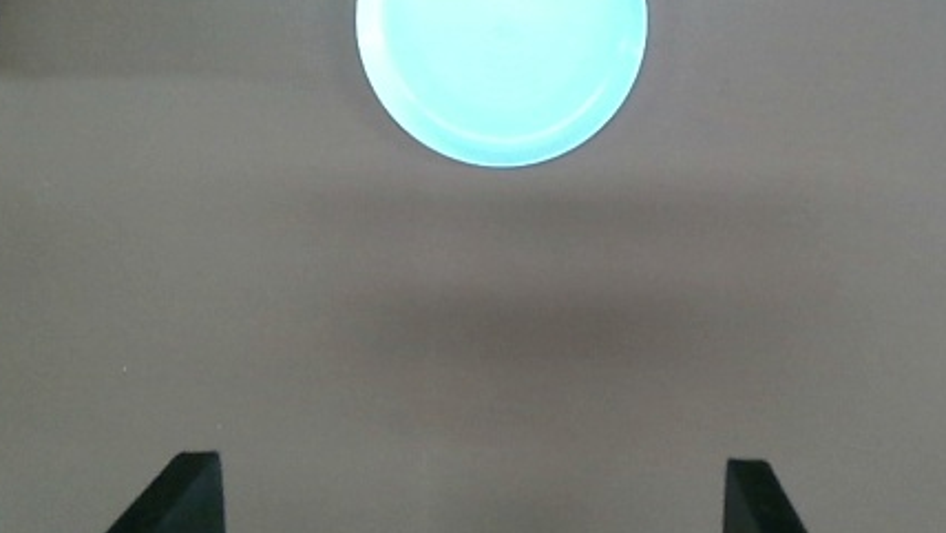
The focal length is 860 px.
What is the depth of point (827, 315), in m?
0.597
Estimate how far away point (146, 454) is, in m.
0.612
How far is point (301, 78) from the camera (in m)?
0.571
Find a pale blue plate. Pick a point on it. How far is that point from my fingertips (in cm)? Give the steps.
Where the fingertips would meet: pixel (481, 480), depth ≈ 16.4 cm
Pale blue plate: pixel (500, 5), depth ≈ 55.9 cm
Forward = object depth - fingertip depth = 55.9 - 16.4 = 39.5 cm
Right of the fingertips ≈ -1.4 cm
Down from the fingertips ≈ -16.7 cm
Total distance = √(forward² + right² + down²) = √(39.5² + (-1.4)² + (-16.7)²) = 42.9 cm
